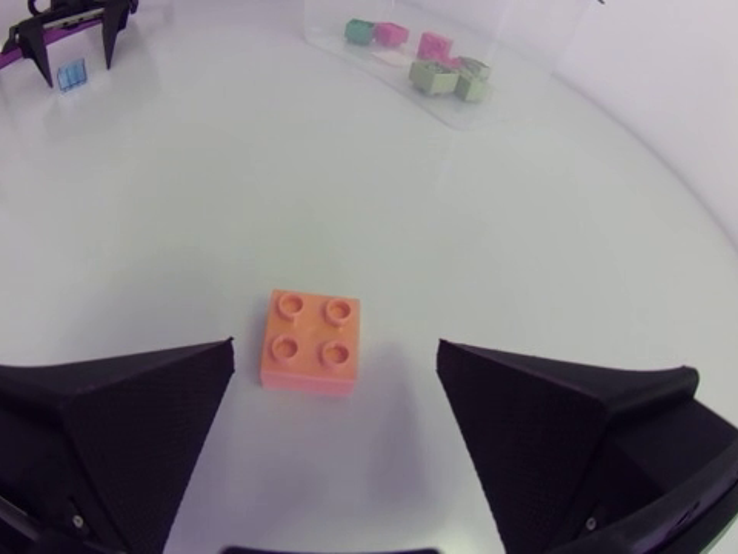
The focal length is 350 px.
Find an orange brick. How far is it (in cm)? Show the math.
Location: (309, 342)
Edges: (263, 337), (359, 348)
Size in the image = √((359 - 263)² + (348 - 337)²) = 97 px
Physical size ≈ 3.2 cm
Distance from the camera = focal length · physical size / size in the image = 350 · 3.2 / 97 = 11.5 cm
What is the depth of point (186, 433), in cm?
7.1
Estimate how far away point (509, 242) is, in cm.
18.2
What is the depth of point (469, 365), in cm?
8.4
